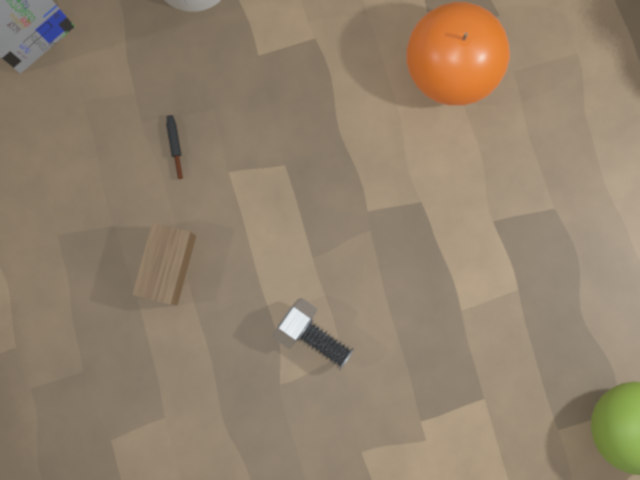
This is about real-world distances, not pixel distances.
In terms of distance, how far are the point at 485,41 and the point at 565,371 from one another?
245 mm

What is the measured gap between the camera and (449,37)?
0.601 m

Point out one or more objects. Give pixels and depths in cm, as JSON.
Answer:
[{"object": "block", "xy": [164, 264], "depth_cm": 62.9}]

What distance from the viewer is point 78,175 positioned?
665mm

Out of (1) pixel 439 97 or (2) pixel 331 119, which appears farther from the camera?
(2) pixel 331 119

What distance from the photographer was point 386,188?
65.8 centimetres

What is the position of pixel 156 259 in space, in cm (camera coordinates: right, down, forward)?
(-11.8, 1.4, 62.9)

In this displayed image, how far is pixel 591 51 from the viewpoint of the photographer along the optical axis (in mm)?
666

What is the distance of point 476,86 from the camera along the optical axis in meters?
0.611

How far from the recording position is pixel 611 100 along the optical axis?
2.170ft

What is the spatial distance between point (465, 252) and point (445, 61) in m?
0.143

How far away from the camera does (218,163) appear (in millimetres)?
663

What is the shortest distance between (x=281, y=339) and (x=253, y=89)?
19.2cm

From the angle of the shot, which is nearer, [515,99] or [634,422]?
[634,422]

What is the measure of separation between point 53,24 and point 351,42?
0.224 metres

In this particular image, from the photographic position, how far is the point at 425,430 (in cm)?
63.9

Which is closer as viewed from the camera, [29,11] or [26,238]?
[29,11]

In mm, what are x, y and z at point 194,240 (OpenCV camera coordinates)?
(-94, 0, 655)
